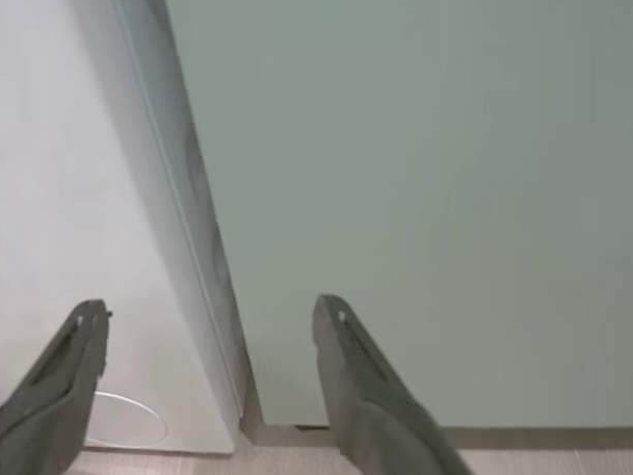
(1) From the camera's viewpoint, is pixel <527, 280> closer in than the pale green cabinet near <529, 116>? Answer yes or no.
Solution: no
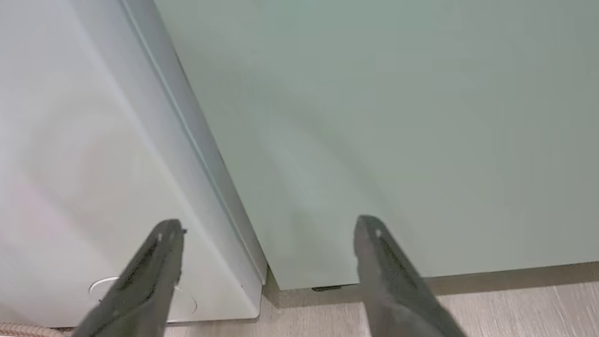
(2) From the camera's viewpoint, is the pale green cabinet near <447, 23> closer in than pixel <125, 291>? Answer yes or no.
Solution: no
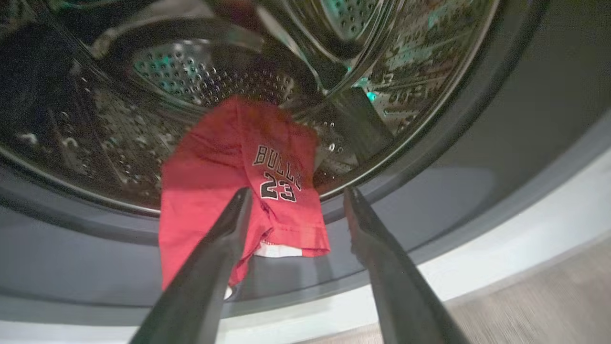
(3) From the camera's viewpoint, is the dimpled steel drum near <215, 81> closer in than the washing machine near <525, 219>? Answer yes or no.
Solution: no
